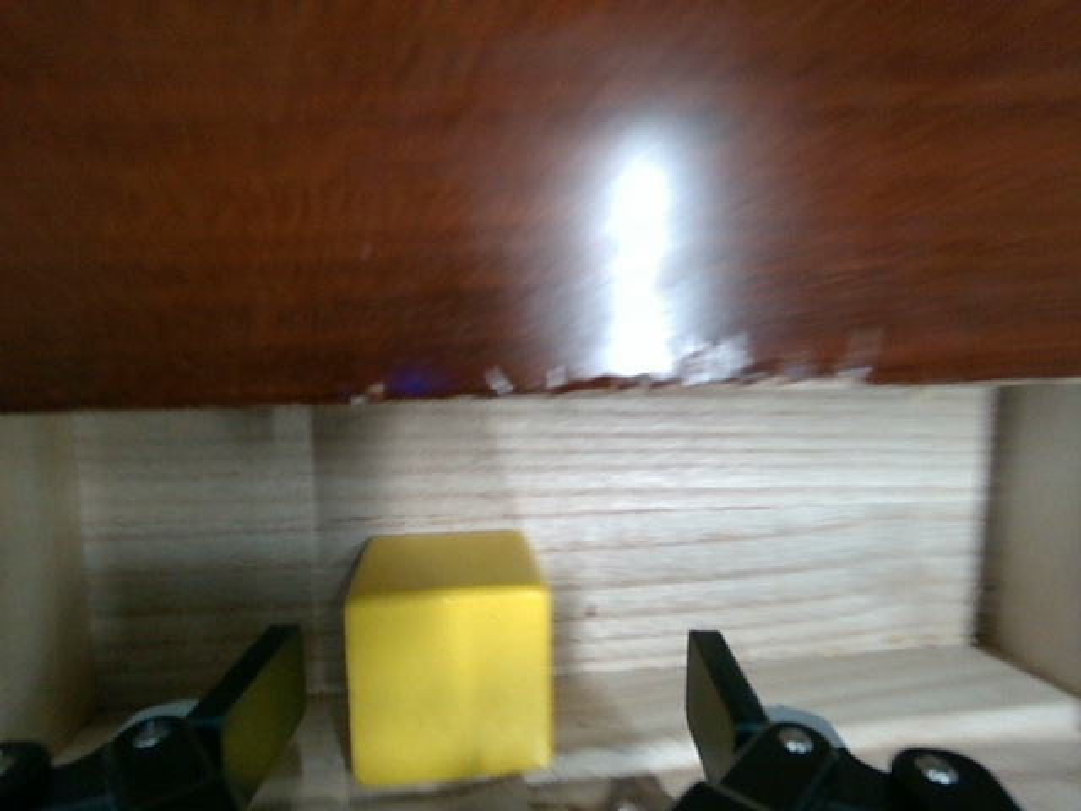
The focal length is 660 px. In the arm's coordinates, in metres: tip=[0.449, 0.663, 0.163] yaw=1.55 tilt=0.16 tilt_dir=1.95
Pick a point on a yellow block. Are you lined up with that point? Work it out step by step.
Yellow block: pixel (450, 658)
Going straight down, the gripper lands at: (501, 646)
Error right in the image ≈ -0.013 m
Error up in the image ≈ 0.002 m
Image right, in the arm's axes = (cos(yaw), sin(yaw)) = (cos(1.55), sin(1.55)) = (0.021, 1.000)
Image up, in the arm's axes = (-sin(yaw), cos(yaw)) = (-1.000, 0.021)
Move = error right × image right + error up × image up = -0.013 × (0.021, 1.000) + 0.002 × (-1.000, 0.021) = (-0.002, -0.013) m
New position = tip + move = (0.449, 0.663) + (-0.002, -0.013) = (0.447, 0.650) m
Distance to move = √((-0.002)² + (-0.013)²) = 0.013 m
Lined up (within 0.02 m)? 0.013 < 0.02, so yes
